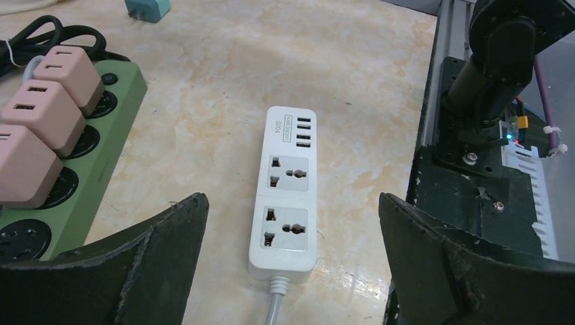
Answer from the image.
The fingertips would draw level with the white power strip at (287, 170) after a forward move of 7.3 cm.
